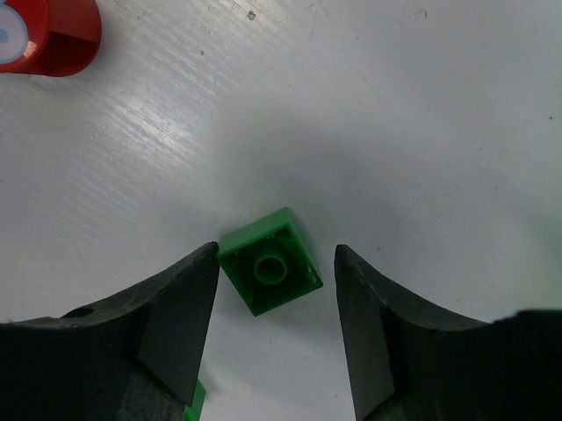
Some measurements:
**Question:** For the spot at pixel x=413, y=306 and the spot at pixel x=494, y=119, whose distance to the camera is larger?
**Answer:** spot at pixel x=494, y=119

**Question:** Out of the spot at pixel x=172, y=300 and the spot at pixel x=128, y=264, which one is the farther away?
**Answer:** spot at pixel x=128, y=264

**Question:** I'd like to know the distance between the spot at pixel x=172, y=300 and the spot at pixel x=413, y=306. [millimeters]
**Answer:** 62

